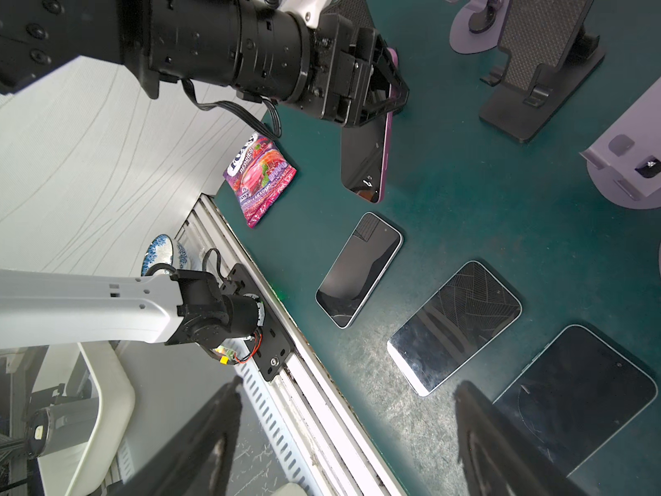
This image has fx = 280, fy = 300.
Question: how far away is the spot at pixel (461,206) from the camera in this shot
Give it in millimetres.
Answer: 330 mm.

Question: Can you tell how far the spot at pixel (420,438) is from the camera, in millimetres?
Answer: 311 mm.

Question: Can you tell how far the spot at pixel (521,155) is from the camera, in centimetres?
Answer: 30.3 cm.

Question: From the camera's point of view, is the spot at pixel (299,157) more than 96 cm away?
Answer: No.

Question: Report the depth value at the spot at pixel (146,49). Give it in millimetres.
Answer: 166 mm.

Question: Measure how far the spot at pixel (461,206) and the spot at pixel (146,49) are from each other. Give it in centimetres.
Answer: 31.9 cm.

